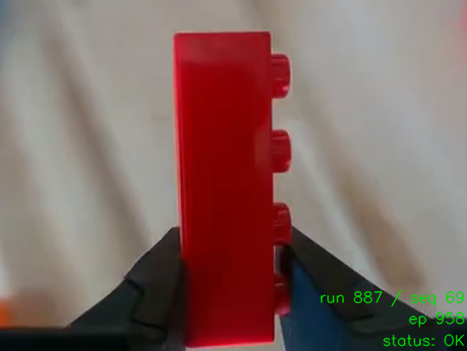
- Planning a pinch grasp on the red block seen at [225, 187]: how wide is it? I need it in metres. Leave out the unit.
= 0.020
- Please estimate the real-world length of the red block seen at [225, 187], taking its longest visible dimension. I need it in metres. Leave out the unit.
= 0.065
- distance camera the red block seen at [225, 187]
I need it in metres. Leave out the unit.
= 0.085
